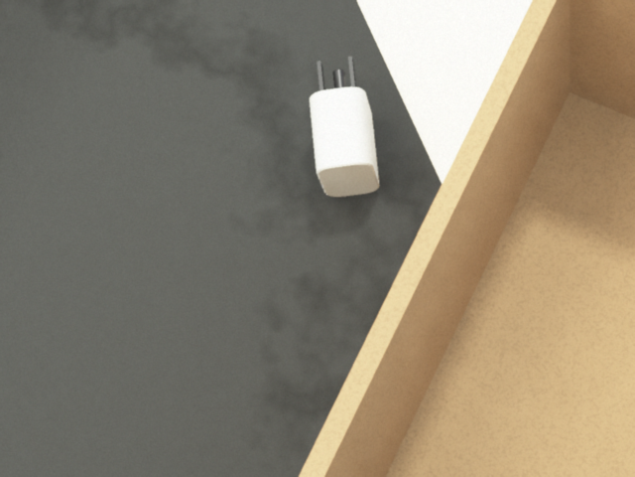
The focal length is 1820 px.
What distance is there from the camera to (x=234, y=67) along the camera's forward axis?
2.509 ft

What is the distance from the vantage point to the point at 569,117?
73.6 cm

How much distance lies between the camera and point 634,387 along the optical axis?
702 mm

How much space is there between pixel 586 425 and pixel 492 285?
0.218 ft

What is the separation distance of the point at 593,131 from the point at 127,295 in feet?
0.66

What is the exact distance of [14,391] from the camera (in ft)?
2.42

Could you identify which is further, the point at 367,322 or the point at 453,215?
the point at 367,322

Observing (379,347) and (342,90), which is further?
(342,90)

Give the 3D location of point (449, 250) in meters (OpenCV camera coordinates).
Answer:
(0.046, 0.004, 0.634)

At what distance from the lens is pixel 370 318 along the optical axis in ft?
2.38

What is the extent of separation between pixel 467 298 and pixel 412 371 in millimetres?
61

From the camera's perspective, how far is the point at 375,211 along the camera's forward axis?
73.9cm

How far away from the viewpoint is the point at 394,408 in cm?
66.0

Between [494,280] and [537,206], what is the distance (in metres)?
0.04

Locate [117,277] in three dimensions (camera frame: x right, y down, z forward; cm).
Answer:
(-8.2, 1.6, 74.5)

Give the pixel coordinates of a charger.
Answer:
[343, 136]

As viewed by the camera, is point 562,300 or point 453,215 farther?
point 562,300

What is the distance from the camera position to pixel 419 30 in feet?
2.49
